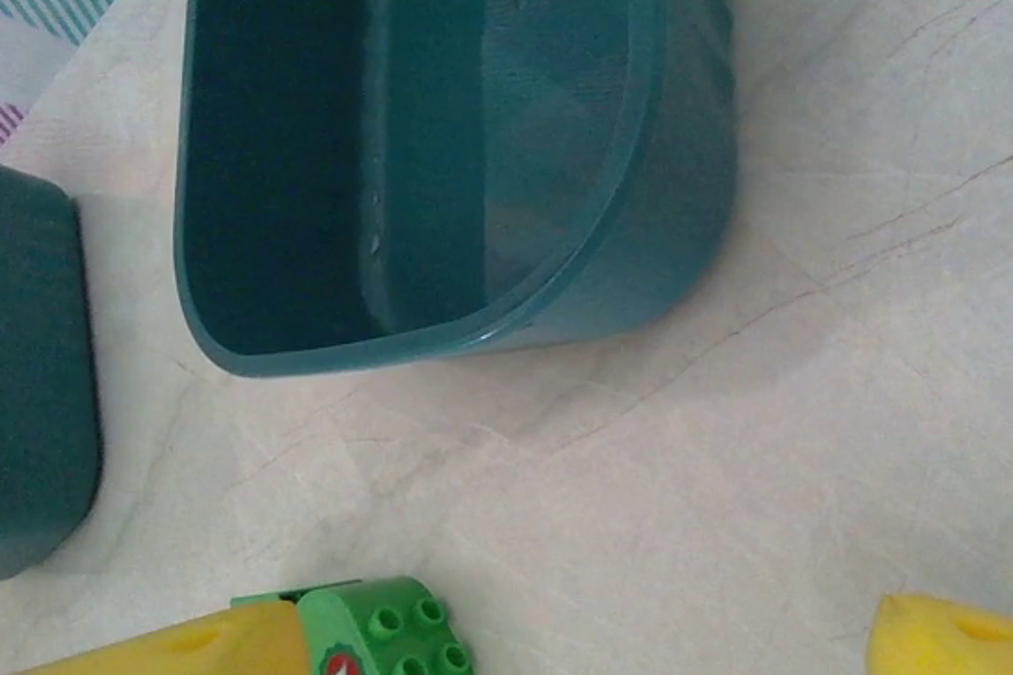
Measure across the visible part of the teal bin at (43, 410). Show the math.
Real span ≈ 20.9 cm
Edges: (44, 183), (44, 556)
Span in the image = 556 - 183 = 373 px
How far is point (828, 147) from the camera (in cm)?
16.8
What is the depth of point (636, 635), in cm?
18.5
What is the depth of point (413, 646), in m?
0.21
